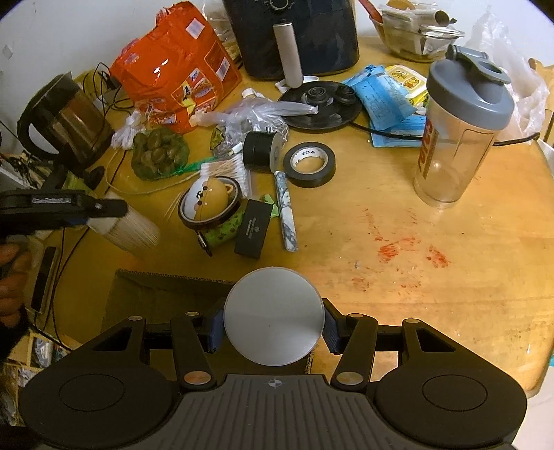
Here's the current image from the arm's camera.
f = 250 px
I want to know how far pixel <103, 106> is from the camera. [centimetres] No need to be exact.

Roughly 67 cm from the viewpoint.

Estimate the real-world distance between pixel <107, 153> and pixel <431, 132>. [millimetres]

Estimated: 690 mm.

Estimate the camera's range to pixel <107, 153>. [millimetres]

545 mm.

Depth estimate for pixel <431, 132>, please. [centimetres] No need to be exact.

Maybe 21 cm.

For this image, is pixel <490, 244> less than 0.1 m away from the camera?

No

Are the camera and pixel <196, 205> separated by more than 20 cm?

Yes

